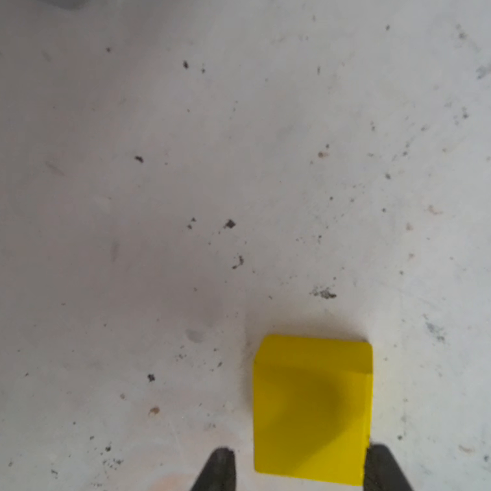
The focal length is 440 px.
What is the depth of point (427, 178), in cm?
10.8
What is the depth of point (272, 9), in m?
0.104
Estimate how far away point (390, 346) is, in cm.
11.9
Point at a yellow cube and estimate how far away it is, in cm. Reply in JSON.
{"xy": [311, 374], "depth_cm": 10.7}
